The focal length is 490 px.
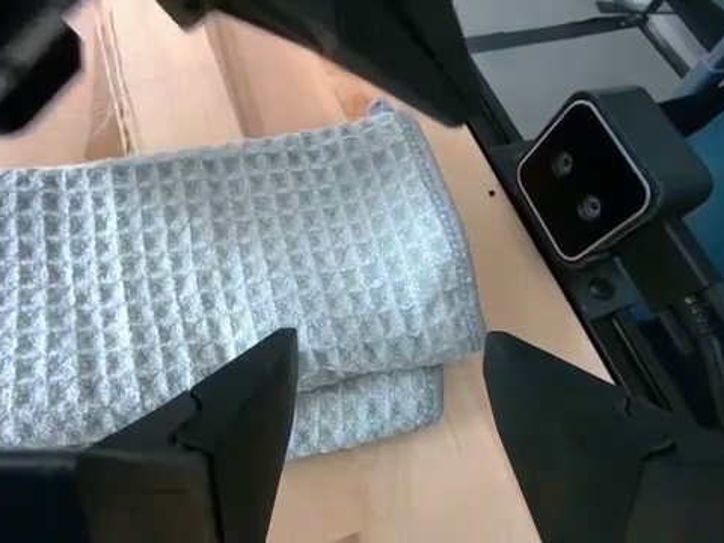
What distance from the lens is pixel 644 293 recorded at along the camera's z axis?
163 mm

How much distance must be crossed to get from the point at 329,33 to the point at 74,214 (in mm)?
106

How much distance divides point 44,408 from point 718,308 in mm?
198

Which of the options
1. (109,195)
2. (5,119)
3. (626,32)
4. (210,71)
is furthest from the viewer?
(626,32)

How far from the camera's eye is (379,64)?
11.4 centimetres

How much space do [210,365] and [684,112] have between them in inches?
26.75

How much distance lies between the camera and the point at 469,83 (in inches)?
4.77

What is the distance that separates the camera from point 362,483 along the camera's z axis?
0.485ft

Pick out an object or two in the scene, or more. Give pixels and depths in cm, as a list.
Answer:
- folded towel [166,258]: 15.5 cm

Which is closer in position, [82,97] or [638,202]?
[638,202]

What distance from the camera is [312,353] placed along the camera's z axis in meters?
0.15

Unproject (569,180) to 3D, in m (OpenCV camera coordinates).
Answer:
(0.072, -0.032, 0.173)

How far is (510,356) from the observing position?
91 mm

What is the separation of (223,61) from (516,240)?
0.15 meters

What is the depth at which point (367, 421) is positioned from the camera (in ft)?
0.49

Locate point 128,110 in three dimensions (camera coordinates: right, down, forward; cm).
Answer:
(-9.7, -6.6, 19.9)

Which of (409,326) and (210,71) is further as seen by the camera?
(210,71)

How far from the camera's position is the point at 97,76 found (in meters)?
0.20
